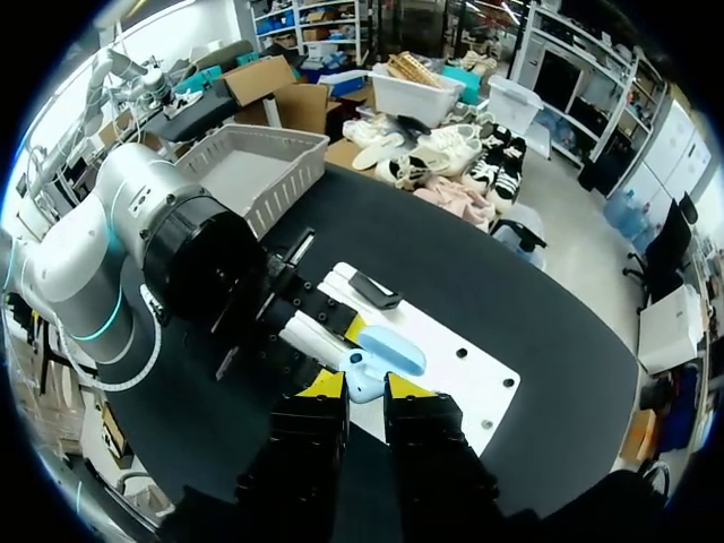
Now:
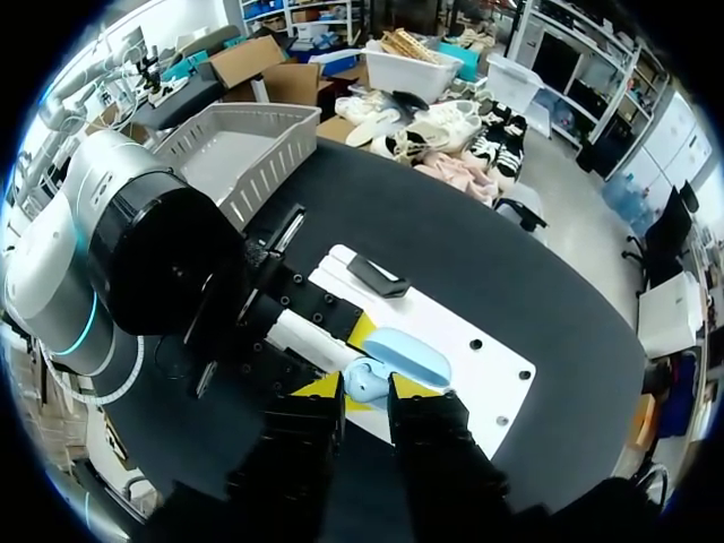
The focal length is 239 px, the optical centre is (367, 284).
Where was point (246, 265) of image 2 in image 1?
[267, 273]
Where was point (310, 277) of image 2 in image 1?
[318, 286]
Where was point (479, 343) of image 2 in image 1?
[464, 351]
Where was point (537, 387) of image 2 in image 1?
[522, 395]
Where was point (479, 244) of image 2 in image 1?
[468, 264]
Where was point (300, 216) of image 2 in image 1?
[310, 237]
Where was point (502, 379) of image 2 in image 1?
[487, 385]
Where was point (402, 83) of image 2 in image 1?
[406, 107]
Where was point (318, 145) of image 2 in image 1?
[326, 170]
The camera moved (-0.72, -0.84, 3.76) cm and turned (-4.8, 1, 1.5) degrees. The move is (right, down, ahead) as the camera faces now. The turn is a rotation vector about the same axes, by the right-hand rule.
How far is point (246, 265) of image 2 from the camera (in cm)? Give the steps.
Same point in image 1: (267, 273)
Lens distortion: too large to triangulate
Estimated depth ~ 11.8 cm
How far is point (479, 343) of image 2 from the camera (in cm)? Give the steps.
Same point in image 1: (464, 351)
Lens distortion: too large to triangulate
Estimated depth ~ 23.7 cm
